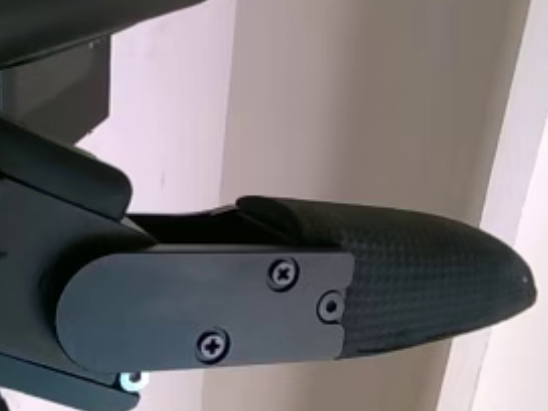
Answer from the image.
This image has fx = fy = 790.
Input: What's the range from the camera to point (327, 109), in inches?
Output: Somewhere near 18.2 in.
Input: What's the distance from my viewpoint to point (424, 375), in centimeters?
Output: Somewhere near 50.7 cm.
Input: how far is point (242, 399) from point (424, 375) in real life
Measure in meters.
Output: ~0.128 m
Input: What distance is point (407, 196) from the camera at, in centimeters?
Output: 47.5 cm.
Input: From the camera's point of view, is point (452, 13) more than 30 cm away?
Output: yes
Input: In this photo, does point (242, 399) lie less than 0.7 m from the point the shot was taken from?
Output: yes
